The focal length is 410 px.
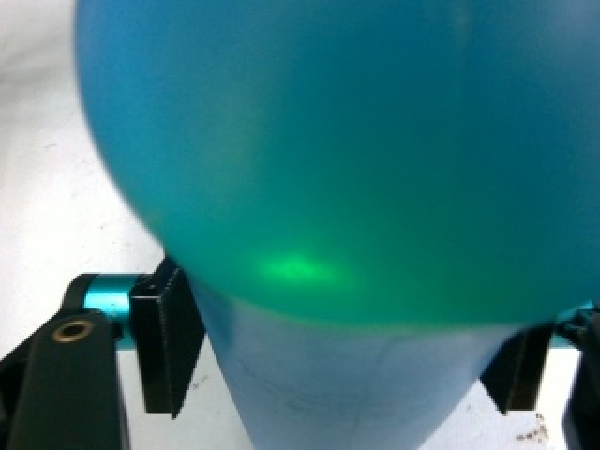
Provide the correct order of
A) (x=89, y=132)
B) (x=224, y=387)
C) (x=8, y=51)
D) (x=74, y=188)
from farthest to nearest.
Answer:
(x=8, y=51)
(x=89, y=132)
(x=74, y=188)
(x=224, y=387)

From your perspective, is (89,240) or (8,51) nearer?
(89,240)

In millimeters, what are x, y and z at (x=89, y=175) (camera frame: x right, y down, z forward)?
(-126, -30, 237)

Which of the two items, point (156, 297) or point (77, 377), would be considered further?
point (156, 297)

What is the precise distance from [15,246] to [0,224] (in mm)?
21

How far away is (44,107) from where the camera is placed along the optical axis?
0.274 m

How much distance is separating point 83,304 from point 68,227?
0.537ft

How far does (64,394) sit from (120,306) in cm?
2.7

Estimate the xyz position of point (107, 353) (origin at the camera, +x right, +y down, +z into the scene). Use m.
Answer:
(-0.029, 0.019, 0.059)

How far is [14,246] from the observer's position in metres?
0.207

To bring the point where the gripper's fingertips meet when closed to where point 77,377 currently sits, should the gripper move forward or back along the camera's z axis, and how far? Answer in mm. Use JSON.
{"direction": "back", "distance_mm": 59}

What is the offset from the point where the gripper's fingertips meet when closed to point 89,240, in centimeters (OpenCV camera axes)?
(-11.5, 0.2, 9.6)

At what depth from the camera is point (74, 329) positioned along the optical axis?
2.59 inches

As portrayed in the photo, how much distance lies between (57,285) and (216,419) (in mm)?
104

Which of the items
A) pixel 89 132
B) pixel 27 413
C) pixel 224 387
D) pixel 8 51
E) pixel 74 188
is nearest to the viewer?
pixel 27 413

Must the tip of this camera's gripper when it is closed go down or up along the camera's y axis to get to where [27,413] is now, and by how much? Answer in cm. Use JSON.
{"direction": "down", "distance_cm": 1.6}

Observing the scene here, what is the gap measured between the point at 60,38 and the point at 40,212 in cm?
19.1

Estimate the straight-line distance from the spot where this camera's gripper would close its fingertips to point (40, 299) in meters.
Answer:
0.152

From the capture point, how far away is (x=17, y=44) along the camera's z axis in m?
0.323

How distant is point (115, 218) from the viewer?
0.218 m

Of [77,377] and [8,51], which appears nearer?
[77,377]

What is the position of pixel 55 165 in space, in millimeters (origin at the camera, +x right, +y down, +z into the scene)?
(-150, -36, 241)

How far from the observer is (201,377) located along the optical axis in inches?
6.66

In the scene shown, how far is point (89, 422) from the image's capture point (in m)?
0.047

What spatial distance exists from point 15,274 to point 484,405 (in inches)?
8.78

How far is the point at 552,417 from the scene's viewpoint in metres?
0.162

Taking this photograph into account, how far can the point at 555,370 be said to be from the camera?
173 mm
